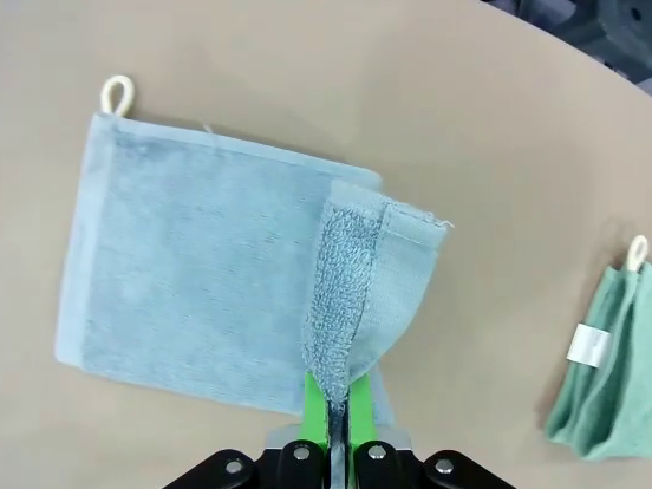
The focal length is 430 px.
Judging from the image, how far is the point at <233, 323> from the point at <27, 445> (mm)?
235 millimeters

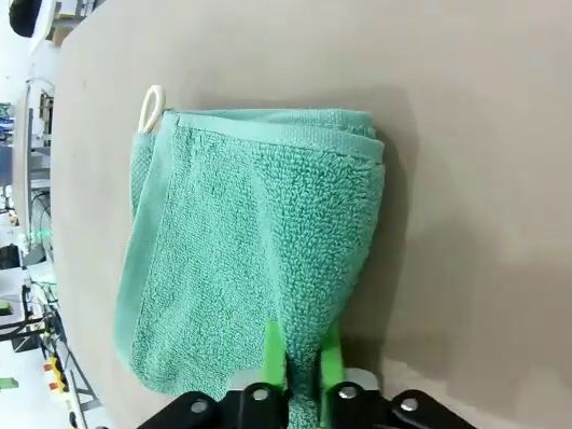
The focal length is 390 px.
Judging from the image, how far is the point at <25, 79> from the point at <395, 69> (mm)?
4661 millimeters

